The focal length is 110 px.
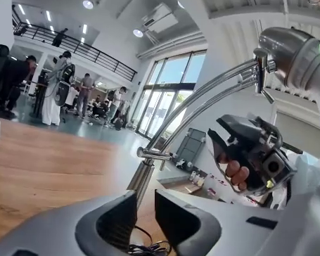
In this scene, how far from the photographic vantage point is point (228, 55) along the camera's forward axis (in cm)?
287.0

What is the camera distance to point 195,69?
13.691 feet

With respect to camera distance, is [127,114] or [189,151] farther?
[127,114]

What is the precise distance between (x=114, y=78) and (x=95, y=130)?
4392 mm

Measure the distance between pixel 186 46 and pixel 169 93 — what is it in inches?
91.59

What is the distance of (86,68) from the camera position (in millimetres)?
4596

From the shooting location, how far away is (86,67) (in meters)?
4.578

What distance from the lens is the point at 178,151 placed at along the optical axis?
315.1 centimetres

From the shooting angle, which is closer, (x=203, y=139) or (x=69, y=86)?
(x=69, y=86)

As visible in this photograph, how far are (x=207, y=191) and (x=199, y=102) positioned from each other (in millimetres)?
2546

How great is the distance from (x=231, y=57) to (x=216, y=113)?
77.36 inches

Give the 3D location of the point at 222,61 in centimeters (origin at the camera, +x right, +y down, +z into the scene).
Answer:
(205.7, -217.0, 300.7)

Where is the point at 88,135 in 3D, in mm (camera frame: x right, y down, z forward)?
(-1705, 150, 2192)

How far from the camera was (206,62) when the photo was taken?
3.420m

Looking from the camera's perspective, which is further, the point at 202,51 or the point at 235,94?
the point at 202,51

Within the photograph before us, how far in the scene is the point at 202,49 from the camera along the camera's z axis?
13.421 feet

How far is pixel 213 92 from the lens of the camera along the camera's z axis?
3.049 m
